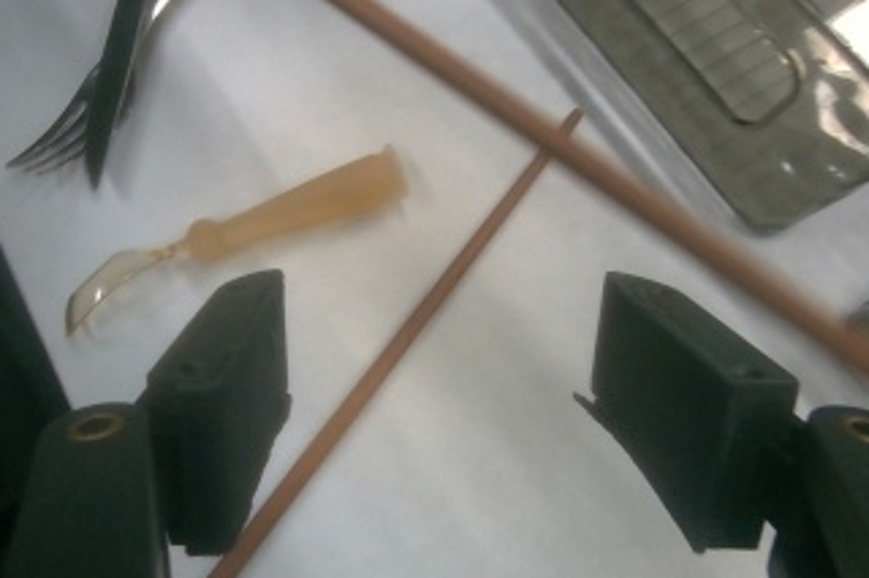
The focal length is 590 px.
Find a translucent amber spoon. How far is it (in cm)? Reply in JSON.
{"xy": [262, 223], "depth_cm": 20.8}
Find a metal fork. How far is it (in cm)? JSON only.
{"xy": [77, 120], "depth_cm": 22.9}
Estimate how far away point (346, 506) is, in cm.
19.2
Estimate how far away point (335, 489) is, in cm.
19.3
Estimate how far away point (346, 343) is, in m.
0.21
